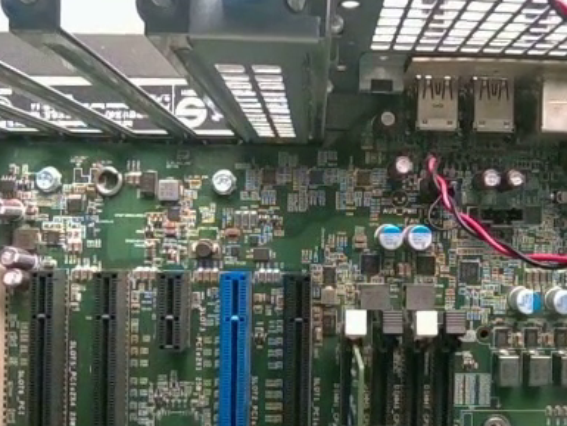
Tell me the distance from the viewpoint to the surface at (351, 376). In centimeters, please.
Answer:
19.2cm
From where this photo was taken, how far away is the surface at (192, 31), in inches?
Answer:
3.5in
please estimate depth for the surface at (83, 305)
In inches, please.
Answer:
7.9in
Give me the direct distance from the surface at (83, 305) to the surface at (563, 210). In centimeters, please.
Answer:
16.6cm
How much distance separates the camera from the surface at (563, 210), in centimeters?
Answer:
19.1cm
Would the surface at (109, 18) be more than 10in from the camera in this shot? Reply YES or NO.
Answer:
NO
